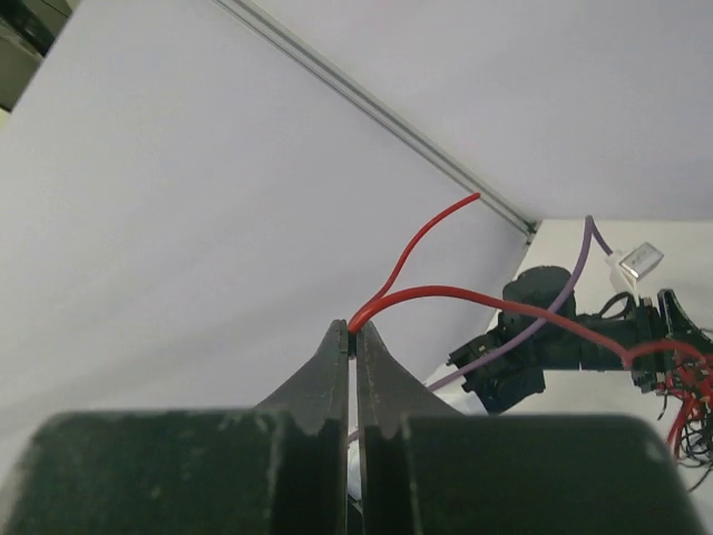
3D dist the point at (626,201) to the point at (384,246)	44 cm.
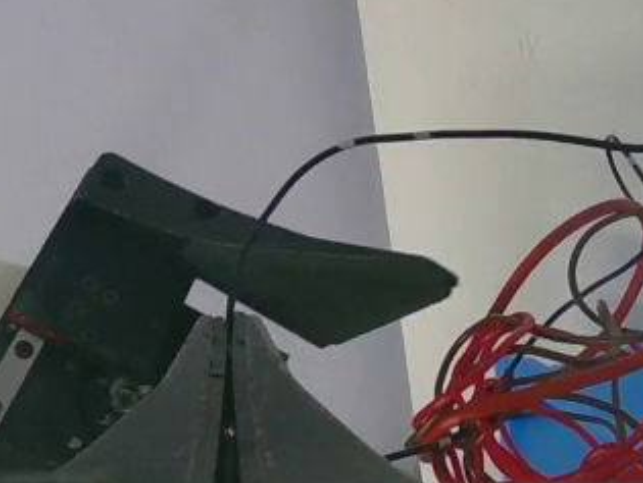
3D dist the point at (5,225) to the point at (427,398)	48 cm.
